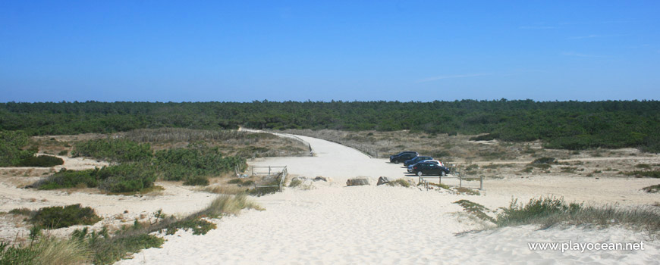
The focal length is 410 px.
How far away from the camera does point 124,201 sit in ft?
62.1

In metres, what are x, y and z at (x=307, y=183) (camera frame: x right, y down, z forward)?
(-1.25, 2.85, 23.02)

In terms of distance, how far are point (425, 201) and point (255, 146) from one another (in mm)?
37230

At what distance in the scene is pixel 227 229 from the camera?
39.1 ft

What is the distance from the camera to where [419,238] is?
34.2 ft

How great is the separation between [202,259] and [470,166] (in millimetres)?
28877

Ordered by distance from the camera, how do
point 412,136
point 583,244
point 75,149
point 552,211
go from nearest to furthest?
point 583,244, point 552,211, point 75,149, point 412,136

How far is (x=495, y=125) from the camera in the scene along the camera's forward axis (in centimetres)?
7600

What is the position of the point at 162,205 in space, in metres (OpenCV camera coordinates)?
(-7.22, 3.16, 17.84)

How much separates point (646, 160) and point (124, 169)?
3968 cm

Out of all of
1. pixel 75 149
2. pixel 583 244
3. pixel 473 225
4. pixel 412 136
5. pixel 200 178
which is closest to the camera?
pixel 583 244

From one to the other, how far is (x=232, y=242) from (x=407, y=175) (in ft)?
67.9

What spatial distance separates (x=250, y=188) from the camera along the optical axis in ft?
74.9

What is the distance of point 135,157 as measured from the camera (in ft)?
100

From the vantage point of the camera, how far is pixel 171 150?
106 feet

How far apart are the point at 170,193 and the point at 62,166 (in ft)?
43.1

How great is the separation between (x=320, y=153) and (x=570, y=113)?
5920 cm

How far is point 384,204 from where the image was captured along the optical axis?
57.0ft

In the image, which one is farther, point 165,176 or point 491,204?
point 165,176

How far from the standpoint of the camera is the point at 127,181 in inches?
833

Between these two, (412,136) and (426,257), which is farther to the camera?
(412,136)

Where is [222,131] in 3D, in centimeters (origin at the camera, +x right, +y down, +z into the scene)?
(-1838, -19, 7081)

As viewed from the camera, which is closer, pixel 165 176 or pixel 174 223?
pixel 174 223
